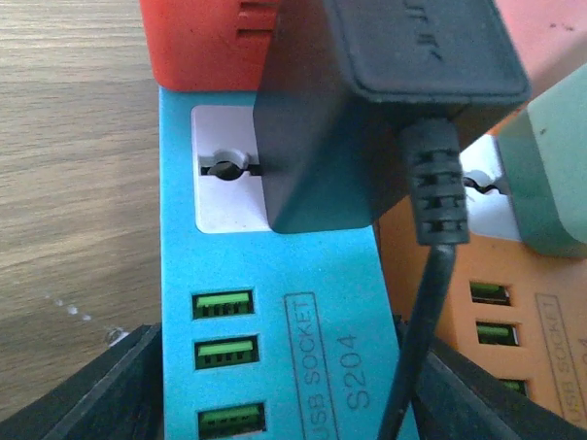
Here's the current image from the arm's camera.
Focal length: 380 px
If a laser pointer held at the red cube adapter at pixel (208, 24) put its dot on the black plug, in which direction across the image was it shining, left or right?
Right.
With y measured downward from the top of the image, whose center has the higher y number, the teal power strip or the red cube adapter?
The teal power strip.
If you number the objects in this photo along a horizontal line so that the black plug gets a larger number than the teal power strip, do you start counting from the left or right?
Left.
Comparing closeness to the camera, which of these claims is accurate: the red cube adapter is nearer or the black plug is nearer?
The black plug is nearer.
